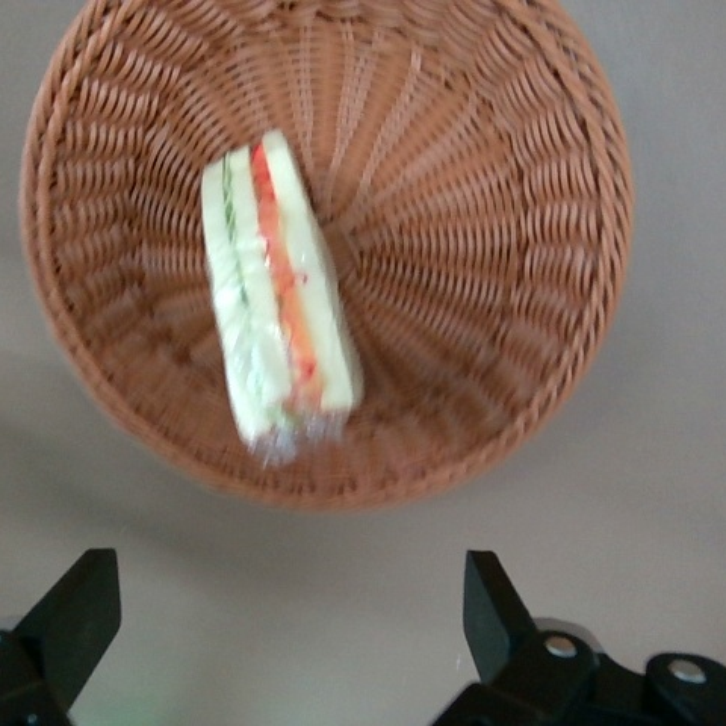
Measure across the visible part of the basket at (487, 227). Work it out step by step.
Real span ≈ 29.1 cm
Edges: (27, 254), (626, 254)
Span in pixels = 626 − 27 = 599 px
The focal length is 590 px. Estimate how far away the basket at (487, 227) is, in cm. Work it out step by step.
Depth = focal length × real span / span in pixels = 590 × 29.1 / 599 = 28.7 cm
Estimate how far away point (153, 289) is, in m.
0.34
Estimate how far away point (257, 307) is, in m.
0.25
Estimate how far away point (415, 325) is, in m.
0.34
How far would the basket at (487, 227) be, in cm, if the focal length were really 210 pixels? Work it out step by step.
Depth = focal length × real span / span in pixels = 210 × 29.1 / 599 = 10.2 cm
